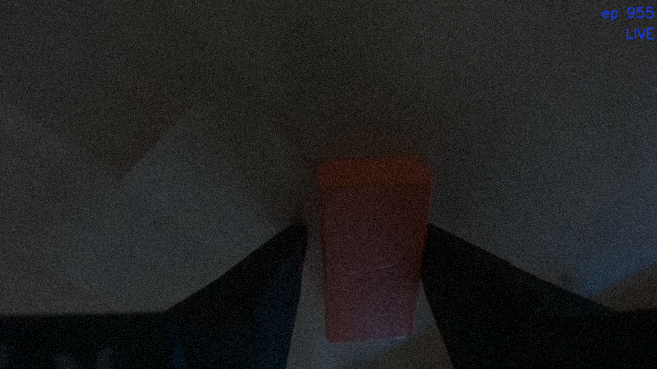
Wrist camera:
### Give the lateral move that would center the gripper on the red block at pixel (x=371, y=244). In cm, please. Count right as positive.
0.1

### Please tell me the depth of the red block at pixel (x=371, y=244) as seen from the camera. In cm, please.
8.9

